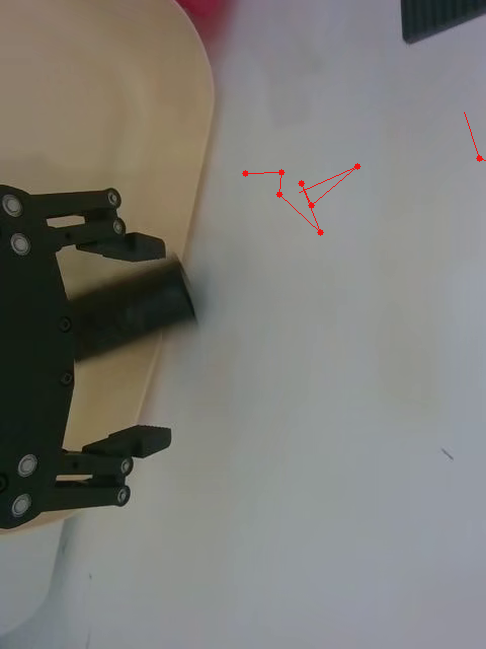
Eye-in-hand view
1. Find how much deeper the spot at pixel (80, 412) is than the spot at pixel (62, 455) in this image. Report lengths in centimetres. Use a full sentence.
Relative to the spot at pixel (62, 455), the spot at pixel (80, 412) is further back by 16.8 cm.
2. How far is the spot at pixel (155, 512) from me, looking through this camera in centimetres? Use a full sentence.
The spot at pixel (155, 512) lies at roughly 28.3 cm from the camera.
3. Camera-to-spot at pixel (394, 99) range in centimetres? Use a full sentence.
Looking through the camera, the spot at pixel (394, 99) is about 20.5 cm away.
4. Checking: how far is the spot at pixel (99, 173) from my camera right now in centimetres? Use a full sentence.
The spot at pixel (99, 173) is at a depth of 29.7 cm.
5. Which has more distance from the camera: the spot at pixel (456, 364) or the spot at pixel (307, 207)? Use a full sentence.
Seen from the camera, of the spot at pixel (307, 207) and the spot at pixel (456, 364) the further one is the spot at pixel (307, 207).
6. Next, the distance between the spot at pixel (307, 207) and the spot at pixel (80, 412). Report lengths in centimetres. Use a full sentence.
Measured in 3D, the distance from the spot at pixel (307, 207) to the spot at pixel (80, 412) is 21.6 cm.
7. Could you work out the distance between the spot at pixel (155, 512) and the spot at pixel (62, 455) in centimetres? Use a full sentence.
The straight-line distance between the spot at pixel (155, 512) and the spot at pixel (62, 455) is 18.1 cm.
